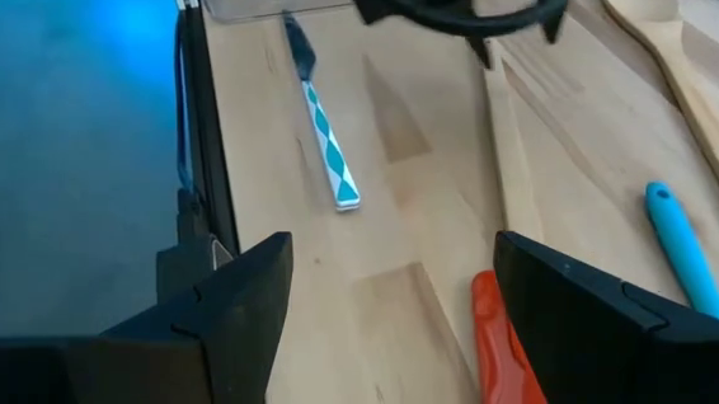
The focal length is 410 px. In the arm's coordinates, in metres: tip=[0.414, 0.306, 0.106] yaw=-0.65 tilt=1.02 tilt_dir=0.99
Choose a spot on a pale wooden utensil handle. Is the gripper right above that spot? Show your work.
Pale wooden utensil handle: at (501, 125)
Spot straight below the gripper: (407, 358)
Offset right in the image ≈ 0.075 m
Offset up in the image ≈ 0.152 m
Image right, in the arm's axes = (cos(yaw), sin(yaw)) = (cos(-0.65), sin(-0.65)) = (0.796, -0.605)
Image up, in the arm's axes = (-sin(yaw), cos(yaw)) = (0.605, 0.796)
Move = offset right × image right + offset up × image up = 0.075 × (0.796, -0.605) + 0.152 × (0.605, 0.796) = (0.152, 0.076) m
New position = tip + move = (0.414, 0.306) + (0.152, 0.076) = (0.566, 0.382) m
Distance to move = √(0.152² + 0.076²) = 0.170 m
Lined up (within 0.02 m)? 0.170 ≥ 0.02, so no
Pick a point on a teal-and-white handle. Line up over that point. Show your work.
Teal-and-white handle: at (327, 150)
Spot straight below the gripper: (407, 358)
Offset right in the image ≈ -0.043 m
Offset up in the image ≈ 0.123 m
Image right, in the arm's axes = (cos(yaw), sin(yaw)) = (cos(-0.65), sin(-0.65)) = (0.796, -0.605)
Image up, in the arm's axes = (-sin(yaw), cos(yaw)) = (0.605, 0.796)
Move = offset right × image right + offset up × image up = -0.043 × (0.796, -0.605) + 0.123 × (0.605, 0.796) = (0.040, 0.124) m
New position = tip + move = (0.414, 0.306) + (0.040, 0.124) = (0.454, 0.430) m
Distance to move = √(0.040² + 0.124²) = 0.130 m
Already lined up (within 0.02 m)? 0.130 ≥ 0.02, so no
